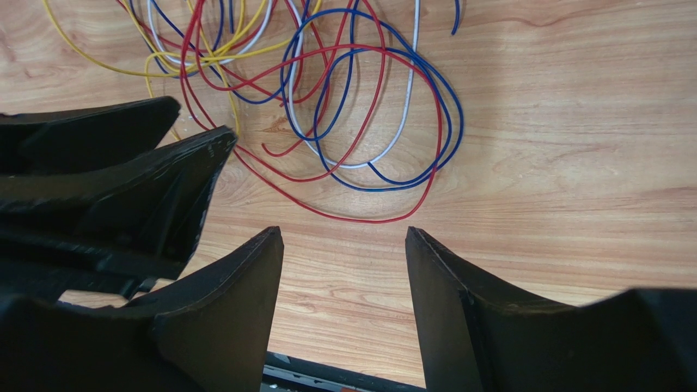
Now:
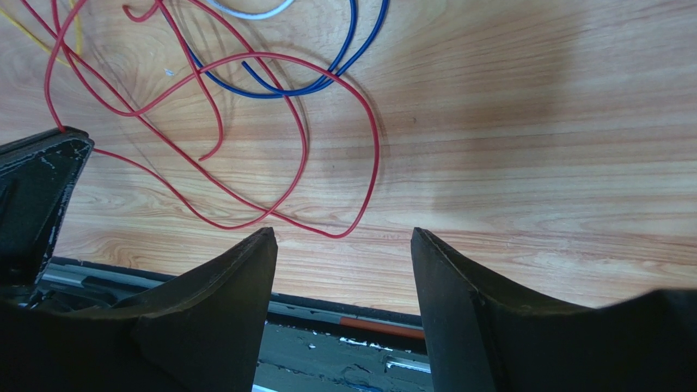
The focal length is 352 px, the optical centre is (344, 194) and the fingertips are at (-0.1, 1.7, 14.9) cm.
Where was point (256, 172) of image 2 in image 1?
[311, 258]
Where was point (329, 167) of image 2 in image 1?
[368, 262]
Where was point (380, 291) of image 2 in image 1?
[386, 361]
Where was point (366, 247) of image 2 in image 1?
[382, 323]
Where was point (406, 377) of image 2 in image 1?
out of view
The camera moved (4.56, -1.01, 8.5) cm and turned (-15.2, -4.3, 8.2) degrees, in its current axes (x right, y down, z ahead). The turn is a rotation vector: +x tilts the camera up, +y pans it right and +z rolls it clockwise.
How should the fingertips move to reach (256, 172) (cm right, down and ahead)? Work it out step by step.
Same point in image 1: (311, 258)
Lens distortion: small
With the camera's turn undone = (311, 258) rotated by (15.2, 4.3, -8.2) degrees = (340, 166)
Shift in x = 340 − 256 = 84 px
Pixels from centre = 340 − 344 = -4 px
Depth = (focal length × move right − pixels from centre × move ahead) / shift = (352 × 4.56 − (-4) × 8.5) / 84 = (1605.12 − (-34)) / 84 = 1639.12 / 84 = 19.5 cm
Right of the camera = (x − centre x) × depth / focal length = (256 − 344) × 19.5 / 352 = -4.9 cm
Down from the camera = (y − centre y) × depth / focal length = (172 − 194) × 19.5 / 352 = -1.2 cm
Offset = (right, down, depth) − fingertips = (-4.9, -1.2, 19.5) − (-0.1, 1.7, 14.9) = (-4.8, -2.9, 4.6) cm
Would closing now pinch that exact spot? no
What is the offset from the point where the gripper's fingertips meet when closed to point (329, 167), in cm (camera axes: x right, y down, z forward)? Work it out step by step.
Same point in image 1: (368, 262)
Lens distortion: small
With the camera's turn undone = (368, 262) rotated by (15.2, 4.3, -8.2) degrees = (397, 162)
Shift in x = 397 − 329 = 68 px
Pixels from centre = 397 − 344 = 53 px
Depth = (focal length × move right − pixels from centre × move ahead) / shift = (352 × 4.56 − 53 × 8.5) / 68 = (1605.12 − 450.5) / 68 = 1154.62 / 68 = 17.0 cm
Right of the camera = (x − centre x) × depth / focal length = (329 − 344) × 17.0 / 352 = -0.7 cm
Down from the camera = (y − centre y) × depth / focal length = (167 − 194) × 17.0 / 352 = -1.3 cm
Offset = (right, down, depth) − fingertips = (-0.7, -1.3, 17.0) − (-0.1, 1.7, 14.9) = (-0.6, -3.0, 2.1) cm
Would closing now pinch that exact spot? no
